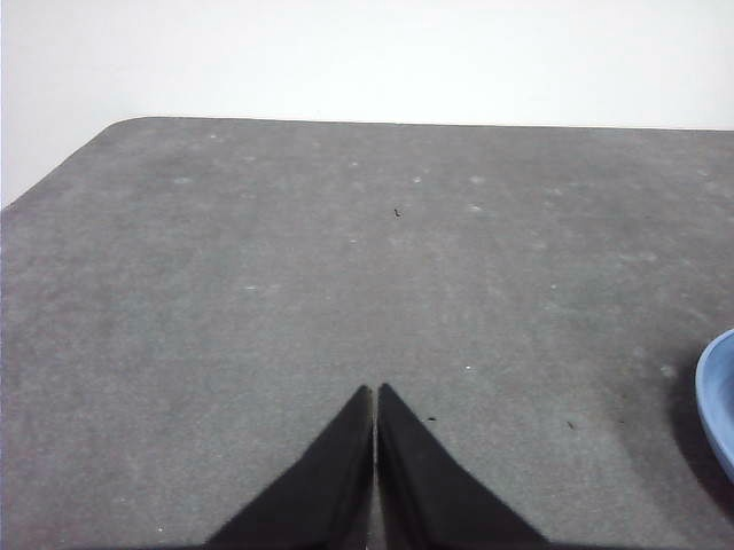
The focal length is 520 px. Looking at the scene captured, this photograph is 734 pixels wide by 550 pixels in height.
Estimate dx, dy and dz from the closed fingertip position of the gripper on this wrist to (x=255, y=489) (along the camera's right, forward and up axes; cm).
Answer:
(-5.5, 11.3, -6.7)

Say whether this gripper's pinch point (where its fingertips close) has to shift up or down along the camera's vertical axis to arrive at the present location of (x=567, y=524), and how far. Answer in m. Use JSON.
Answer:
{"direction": "down", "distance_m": 0.079}

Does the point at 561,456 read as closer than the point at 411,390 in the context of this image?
Yes

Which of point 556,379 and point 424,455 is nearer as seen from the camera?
point 424,455

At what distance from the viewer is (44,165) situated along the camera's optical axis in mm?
705

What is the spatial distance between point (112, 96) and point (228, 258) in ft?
1.330

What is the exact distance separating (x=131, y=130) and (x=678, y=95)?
2.343 feet

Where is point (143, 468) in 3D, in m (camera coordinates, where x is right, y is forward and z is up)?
(-0.108, 0.244, -0.090)

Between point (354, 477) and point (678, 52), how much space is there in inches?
30.50

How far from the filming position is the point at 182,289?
1.197 feet

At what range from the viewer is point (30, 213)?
1.483ft

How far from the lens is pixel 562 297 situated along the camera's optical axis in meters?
0.375

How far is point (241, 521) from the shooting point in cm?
7.2

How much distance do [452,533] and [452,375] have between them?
0.784 feet

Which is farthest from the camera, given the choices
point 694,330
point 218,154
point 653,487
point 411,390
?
point 218,154

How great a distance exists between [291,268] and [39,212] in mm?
242

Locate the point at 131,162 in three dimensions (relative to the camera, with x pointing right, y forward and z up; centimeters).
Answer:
(-26.0, 55.7, 12.1)

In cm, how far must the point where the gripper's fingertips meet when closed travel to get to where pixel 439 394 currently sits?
17.4

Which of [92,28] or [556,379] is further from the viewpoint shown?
[92,28]

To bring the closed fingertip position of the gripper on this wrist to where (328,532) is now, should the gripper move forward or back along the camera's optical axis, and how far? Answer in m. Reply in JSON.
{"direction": "back", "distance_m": 0.053}

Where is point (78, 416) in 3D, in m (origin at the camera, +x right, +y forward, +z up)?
(-0.152, 0.268, -0.072)

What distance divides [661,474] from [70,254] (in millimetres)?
412

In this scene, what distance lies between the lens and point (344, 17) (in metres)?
0.631

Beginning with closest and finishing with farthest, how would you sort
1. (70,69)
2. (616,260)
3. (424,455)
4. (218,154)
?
(424,455) < (616,260) < (218,154) < (70,69)

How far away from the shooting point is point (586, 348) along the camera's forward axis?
32.8 centimetres

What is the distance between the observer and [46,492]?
231 mm

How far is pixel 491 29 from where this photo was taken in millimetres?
646
